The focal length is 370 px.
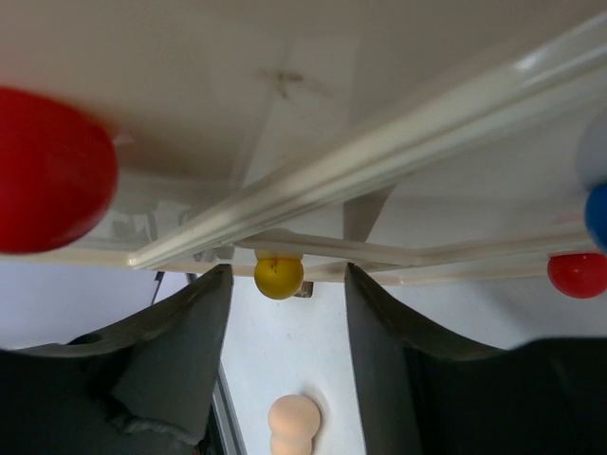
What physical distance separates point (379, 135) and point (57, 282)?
0.72 meters

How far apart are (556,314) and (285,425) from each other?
19.4 centimetres

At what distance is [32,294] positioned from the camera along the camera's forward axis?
2.025 ft

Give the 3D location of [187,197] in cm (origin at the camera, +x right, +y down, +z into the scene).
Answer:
(-2.9, -0.9, 9.3)

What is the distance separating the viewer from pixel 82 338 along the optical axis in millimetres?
77

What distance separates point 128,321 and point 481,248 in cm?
11.6

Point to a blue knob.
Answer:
(597, 213)

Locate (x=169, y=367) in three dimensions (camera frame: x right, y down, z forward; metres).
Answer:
(-0.030, 0.030, 0.083)

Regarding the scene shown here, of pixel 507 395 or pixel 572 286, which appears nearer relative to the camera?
pixel 507 395

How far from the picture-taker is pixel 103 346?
2.72 inches

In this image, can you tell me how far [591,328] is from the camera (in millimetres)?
156

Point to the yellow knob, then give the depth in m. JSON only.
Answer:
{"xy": [280, 277], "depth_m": 0.140}

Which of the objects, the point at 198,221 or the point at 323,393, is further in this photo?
the point at 323,393

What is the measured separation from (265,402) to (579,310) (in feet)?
0.93

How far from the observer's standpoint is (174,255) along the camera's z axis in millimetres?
123

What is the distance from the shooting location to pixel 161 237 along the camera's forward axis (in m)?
0.13

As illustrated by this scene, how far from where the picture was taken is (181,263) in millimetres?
147

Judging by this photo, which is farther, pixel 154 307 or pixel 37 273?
pixel 37 273

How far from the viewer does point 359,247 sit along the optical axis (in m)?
0.13
